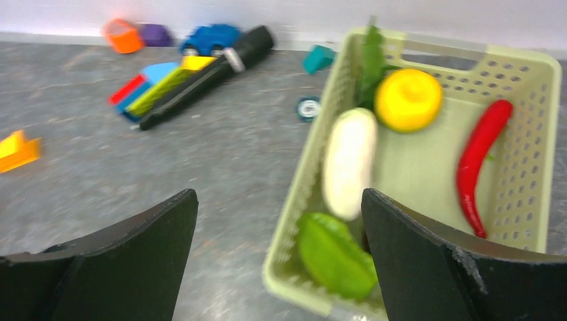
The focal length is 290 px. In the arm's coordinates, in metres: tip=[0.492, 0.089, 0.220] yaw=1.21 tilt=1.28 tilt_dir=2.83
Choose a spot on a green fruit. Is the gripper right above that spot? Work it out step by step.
Green fruit: at (339, 264)
Where the gripper would land: (304, 236)
Error right in the image ≈ 0.032 m
Error up in the image ≈ -0.028 m
Image right, in the arm's axes = (cos(yaw), sin(yaw)) = (cos(1.21), sin(1.21)) = (0.353, 0.936)
Image up, in the arm's axes = (-sin(yaw), cos(yaw)) = (-0.936, 0.353)
Move = error right × image right + error up × image up = 0.032 × (0.353, 0.936) + (-0.028) × (-0.936, 0.353) = (0.038, 0.020) m
Target = tip + move = (0.492, 0.089) + (0.038, 0.020) = (0.530, 0.109) m
Distance to move = √(0.038² + 0.020²) = 0.043 m
Lined up (within 0.02 m)? 0.043 ≥ 0.02, so no
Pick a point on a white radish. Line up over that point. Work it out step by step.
White radish: at (353, 138)
Where the gripper would land: (304, 236)
Error right in the image ≈ 0.055 m
Error up in the image ≈ 0.100 m
Image right, in the arm's axes = (cos(yaw), sin(yaw)) = (cos(1.21), sin(1.21)) = (0.353, 0.936)
Image up, in the arm's axes = (-sin(yaw), cos(yaw)) = (-0.936, 0.353)
Move = error right × image right + error up × image up = 0.055 × (0.353, 0.936) + 0.100 × (-0.936, 0.353) = (-0.074, 0.087) m
Target = tip + move = (0.492, 0.089) + (-0.074, 0.087) = (0.418, 0.176) m
Distance to move = √((-0.074)² + 0.087²) = 0.114 m
Already lined up (within 0.02 m)? 0.114 ≥ 0.02, so no
